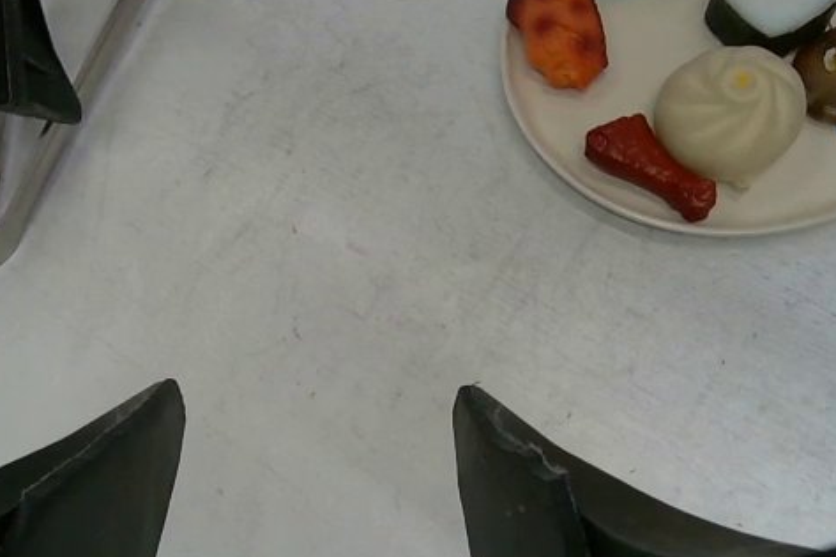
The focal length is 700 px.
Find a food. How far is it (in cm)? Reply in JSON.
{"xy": [554, 13], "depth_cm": 33.4}
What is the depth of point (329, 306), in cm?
35.4
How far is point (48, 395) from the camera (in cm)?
38.3
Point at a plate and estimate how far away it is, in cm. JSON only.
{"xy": [833, 172], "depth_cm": 30.3}
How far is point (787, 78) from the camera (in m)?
0.285
